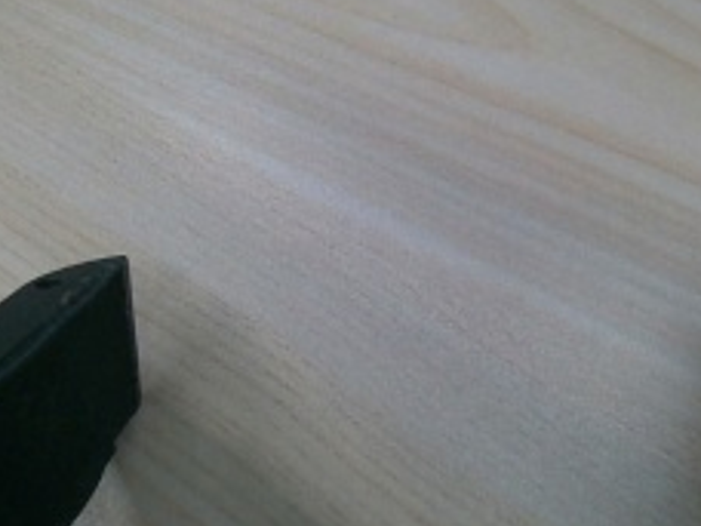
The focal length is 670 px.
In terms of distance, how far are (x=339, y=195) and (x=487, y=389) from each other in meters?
0.040

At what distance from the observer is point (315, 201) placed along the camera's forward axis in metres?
0.113

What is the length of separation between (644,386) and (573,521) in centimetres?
2.2

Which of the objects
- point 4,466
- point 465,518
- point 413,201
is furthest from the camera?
point 413,201

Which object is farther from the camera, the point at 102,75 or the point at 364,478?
the point at 102,75

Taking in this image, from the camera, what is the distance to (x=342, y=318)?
104 mm

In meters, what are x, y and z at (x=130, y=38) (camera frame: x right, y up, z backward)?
(-0.042, 0.044, -0.129)

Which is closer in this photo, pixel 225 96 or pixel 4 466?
pixel 4 466

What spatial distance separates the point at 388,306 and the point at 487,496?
0.031m

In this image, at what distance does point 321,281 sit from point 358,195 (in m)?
0.017

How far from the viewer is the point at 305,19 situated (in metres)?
0.130

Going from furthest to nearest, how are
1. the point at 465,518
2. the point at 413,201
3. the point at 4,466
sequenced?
1. the point at 413,201
2. the point at 465,518
3. the point at 4,466

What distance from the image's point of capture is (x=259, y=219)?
0.366 ft

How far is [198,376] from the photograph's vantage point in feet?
0.331

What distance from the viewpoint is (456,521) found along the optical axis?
0.298ft

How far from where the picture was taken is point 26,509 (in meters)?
0.066

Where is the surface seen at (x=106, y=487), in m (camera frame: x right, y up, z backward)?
(-0.034, -0.031, -0.095)

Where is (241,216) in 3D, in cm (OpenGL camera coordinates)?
(-1.8, 0.8, -11.2)

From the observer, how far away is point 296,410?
3.87 inches

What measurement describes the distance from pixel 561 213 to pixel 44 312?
78mm

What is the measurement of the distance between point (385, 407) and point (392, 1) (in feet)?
0.264

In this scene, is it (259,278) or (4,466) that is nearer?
(4,466)

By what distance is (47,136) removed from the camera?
0.120 m
